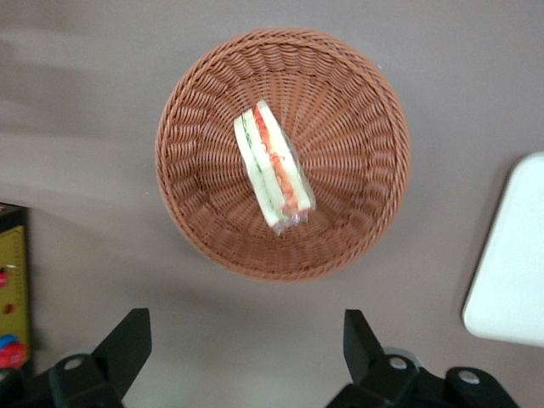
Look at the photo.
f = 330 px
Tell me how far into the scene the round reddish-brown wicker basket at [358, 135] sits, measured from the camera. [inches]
16.0
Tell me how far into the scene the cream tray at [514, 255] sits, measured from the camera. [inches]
17.8
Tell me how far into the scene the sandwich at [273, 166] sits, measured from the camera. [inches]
13.3
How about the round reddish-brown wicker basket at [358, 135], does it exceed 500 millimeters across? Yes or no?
no
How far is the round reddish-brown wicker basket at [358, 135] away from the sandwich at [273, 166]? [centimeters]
13.3
